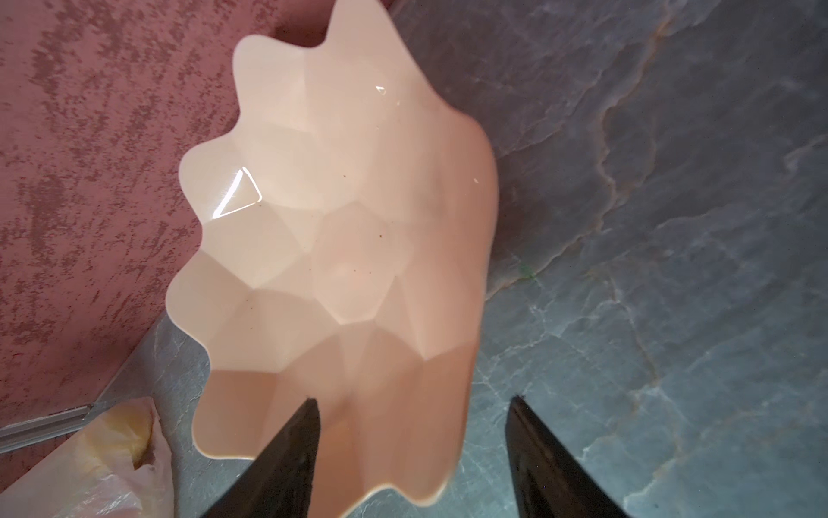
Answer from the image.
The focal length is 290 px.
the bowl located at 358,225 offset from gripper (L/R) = Left 1.3 in.
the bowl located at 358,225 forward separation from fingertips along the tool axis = 5.2 in.
